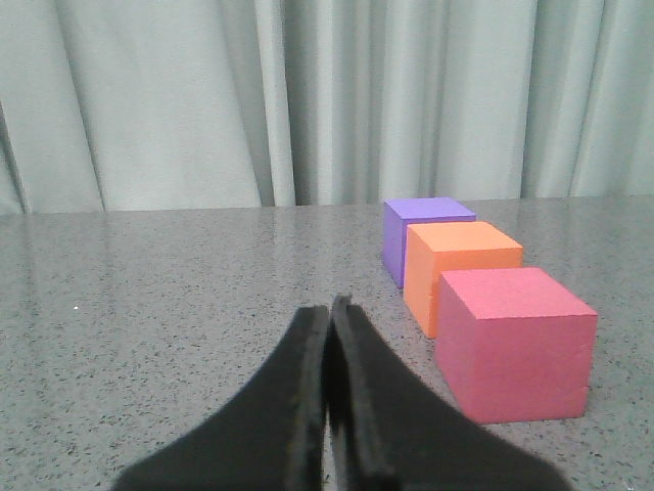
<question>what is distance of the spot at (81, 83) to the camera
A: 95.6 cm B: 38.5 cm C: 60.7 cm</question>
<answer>C</answer>
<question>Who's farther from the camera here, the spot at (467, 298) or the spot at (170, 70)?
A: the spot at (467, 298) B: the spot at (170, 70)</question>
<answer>B</answer>
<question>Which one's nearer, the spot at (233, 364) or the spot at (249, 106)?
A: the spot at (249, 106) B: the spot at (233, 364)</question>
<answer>B</answer>
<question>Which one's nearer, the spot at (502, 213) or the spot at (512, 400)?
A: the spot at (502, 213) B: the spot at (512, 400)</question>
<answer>B</answer>
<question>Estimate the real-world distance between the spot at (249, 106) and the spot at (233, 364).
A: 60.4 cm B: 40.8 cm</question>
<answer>B</answer>
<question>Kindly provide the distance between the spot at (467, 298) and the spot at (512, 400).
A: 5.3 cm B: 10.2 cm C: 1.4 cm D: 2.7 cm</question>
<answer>A</answer>
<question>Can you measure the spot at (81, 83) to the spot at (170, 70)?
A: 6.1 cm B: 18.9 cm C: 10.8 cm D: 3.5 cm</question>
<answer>C</answer>
